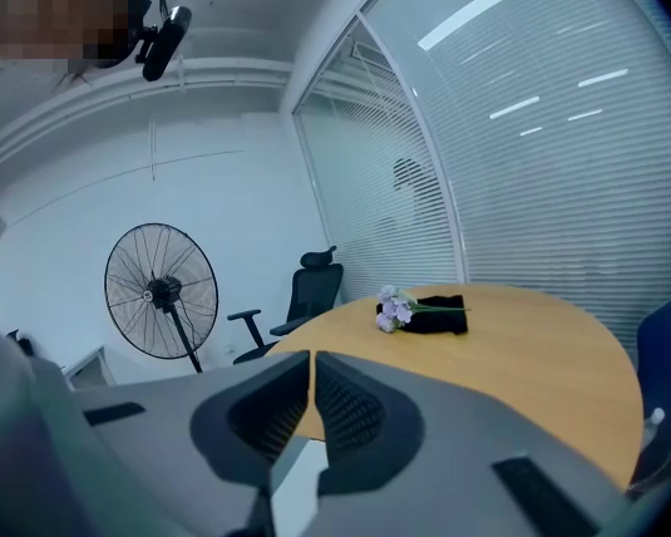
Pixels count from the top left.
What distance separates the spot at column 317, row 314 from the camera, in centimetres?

About 127.6 cm

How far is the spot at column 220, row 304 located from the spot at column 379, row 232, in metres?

About 1.385 m

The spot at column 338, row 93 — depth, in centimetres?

About 101.2 cm

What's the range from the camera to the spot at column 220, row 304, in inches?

About 55.6 in

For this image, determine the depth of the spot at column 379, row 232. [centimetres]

About 117.5 cm

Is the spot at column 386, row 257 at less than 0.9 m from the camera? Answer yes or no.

No

